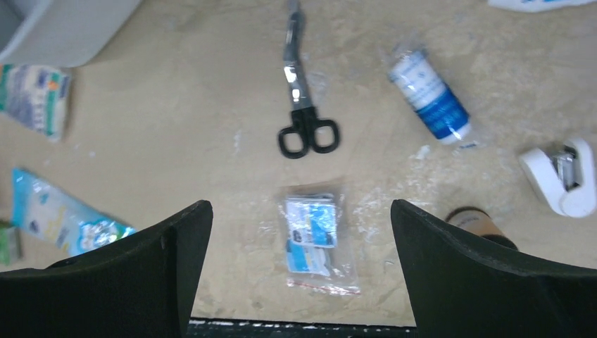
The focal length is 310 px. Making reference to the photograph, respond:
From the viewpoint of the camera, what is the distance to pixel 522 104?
0.874ft

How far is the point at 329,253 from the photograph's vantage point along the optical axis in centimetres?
33.5

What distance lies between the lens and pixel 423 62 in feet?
0.813

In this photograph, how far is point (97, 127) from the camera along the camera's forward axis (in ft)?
1.154

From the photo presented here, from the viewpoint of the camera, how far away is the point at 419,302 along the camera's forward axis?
0.113m

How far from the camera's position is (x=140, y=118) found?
0.339 meters

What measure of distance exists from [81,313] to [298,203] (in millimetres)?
252

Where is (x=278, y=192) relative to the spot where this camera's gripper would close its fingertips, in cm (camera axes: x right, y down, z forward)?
(-2.6, 0.5, 18.4)

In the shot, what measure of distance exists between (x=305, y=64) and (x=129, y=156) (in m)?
0.232

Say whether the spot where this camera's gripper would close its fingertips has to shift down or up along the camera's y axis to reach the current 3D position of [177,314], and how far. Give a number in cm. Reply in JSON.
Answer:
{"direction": "down", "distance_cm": 3.5}

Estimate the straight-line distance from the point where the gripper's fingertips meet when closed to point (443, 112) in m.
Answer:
0.169

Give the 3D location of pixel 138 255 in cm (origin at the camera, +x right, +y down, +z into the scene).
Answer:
(-4.6, 2.2, 8.3)

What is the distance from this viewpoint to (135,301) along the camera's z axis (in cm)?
8.2

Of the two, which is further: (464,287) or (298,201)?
(298,201)

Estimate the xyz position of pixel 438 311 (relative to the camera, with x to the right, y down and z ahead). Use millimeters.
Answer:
(43, 44, 98)

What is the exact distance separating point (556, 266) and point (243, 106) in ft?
0.939

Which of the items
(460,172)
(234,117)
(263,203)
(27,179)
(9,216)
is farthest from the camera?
(9,216)

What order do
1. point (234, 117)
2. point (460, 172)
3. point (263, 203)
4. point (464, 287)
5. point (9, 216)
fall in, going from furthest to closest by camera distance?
point (9, 216) > point (263, 203) > point (234, 117) > point (460, 172) > point (464, 287)

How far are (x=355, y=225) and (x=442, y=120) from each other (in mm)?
139

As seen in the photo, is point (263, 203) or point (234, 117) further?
point (263, 203)

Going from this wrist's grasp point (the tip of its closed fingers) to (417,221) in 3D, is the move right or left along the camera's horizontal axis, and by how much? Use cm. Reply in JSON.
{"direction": "right", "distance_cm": 4.5}

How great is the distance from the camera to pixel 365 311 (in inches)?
14.08

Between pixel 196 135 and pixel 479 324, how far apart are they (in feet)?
1.028

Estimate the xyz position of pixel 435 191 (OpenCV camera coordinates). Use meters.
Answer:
(0.130, 0.017, 0.302)

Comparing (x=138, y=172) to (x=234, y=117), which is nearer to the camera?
(x=234, y=117)

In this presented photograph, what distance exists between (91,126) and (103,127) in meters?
0.017

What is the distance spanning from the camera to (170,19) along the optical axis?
0.301m
